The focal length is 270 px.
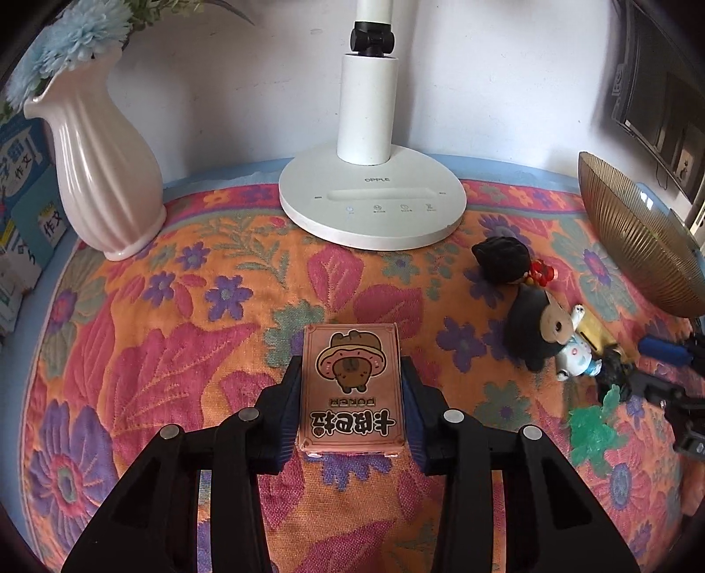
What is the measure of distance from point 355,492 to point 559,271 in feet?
0.699

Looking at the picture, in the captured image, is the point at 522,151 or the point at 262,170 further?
the point at 522,151

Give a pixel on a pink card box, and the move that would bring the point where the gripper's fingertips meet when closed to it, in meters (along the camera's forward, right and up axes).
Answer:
(353, 388), offset (-0.032, 0.002, -0.001)

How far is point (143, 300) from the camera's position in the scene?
13.8cm

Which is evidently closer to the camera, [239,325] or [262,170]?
[239,325]

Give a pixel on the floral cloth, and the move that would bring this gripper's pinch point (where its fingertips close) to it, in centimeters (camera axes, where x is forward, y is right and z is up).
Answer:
(176, 335), offset (-0.4, -9.5, 1.2)

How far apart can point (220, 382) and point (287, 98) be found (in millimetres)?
271

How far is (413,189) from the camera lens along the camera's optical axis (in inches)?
7.73

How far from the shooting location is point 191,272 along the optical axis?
154 millimetres

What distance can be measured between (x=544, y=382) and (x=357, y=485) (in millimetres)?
114

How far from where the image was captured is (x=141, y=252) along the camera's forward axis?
16.5 centimetres

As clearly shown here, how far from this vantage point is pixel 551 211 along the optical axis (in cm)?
22.5

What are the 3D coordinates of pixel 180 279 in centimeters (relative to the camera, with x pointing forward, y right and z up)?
(15.0, -10.8, 1.0)

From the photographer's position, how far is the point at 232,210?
0.633 feet

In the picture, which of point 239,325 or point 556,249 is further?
point 556,249

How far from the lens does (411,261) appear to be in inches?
6.65

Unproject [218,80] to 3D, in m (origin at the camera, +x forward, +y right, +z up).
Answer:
(0.188, -0.133, 0.219)

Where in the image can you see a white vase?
[102,168]

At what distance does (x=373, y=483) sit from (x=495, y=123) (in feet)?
1.321

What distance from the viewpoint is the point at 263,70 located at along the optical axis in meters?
0.193
